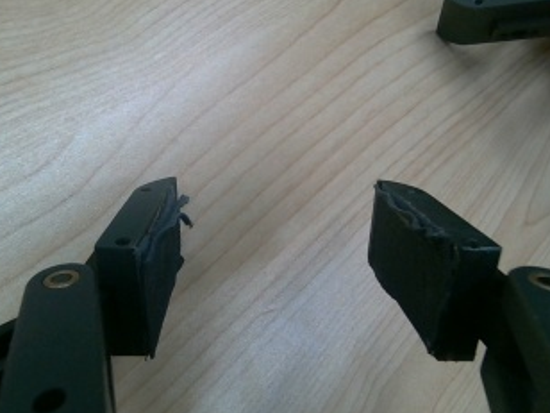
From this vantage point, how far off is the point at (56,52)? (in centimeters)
9.8
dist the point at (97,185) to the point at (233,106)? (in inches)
1.9
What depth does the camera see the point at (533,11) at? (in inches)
6.1
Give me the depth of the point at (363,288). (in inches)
5.3
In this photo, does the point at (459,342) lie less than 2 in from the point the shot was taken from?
No
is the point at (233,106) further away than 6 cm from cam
Yes
